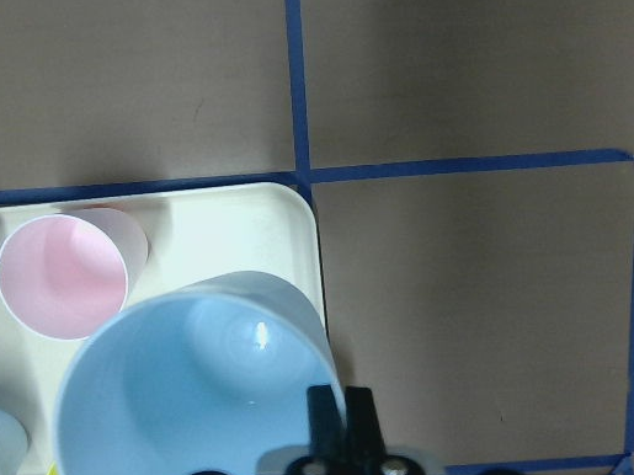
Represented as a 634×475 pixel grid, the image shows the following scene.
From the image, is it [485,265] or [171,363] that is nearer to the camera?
[171,363]

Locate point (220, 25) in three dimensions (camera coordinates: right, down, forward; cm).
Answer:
(-6.7, -14.8, 39.0)

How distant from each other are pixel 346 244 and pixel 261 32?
16.3 cm

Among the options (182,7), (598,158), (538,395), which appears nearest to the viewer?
(182,7)

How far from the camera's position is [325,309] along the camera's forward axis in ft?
1.42

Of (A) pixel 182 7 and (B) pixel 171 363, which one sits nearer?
(B) pixel 171 363

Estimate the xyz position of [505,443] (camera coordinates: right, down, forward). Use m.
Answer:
(0.150, 0.164, 0.465)

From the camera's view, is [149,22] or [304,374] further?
[149,22]

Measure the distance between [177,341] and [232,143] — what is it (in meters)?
0.22

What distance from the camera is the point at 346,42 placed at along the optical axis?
395 millimetres

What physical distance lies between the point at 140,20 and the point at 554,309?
370 mm

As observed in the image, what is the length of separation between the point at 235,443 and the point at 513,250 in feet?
0.96

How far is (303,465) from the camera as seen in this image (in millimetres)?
115

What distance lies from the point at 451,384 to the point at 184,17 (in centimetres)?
33.8

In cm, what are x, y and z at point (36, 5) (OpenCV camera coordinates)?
(-19.4, -16.0, 38.3)

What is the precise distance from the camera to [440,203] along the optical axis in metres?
0.42

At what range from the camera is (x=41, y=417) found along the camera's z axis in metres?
0.45

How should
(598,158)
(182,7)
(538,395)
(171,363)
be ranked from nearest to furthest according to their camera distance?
(171,363) < (182,7) < (598,158) < (538,395)

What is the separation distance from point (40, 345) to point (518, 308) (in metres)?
0.37

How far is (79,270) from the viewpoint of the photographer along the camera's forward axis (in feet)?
1.37

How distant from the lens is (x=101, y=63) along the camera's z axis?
1.289ft

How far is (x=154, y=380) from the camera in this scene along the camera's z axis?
200mm

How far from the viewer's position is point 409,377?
1.477 ft
